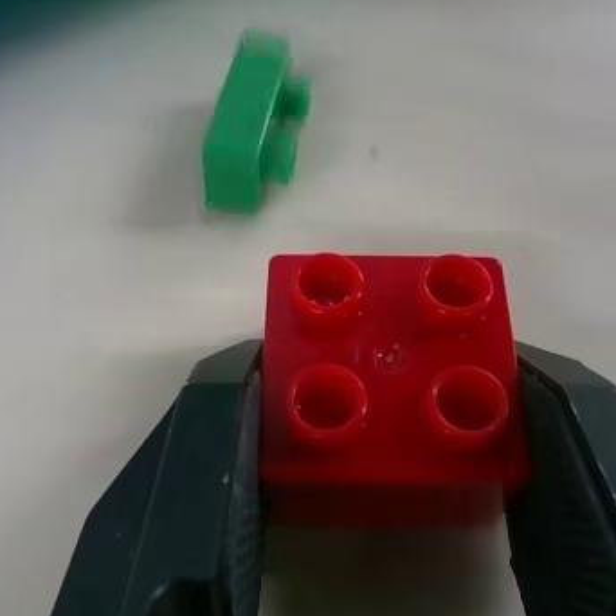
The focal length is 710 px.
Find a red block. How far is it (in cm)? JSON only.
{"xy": [391, 407], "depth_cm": 8.6}
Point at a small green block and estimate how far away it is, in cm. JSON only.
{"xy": [263, 101], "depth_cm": 13.3}
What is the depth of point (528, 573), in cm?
8.3
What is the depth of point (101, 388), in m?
0.102
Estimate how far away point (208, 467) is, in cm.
7.1
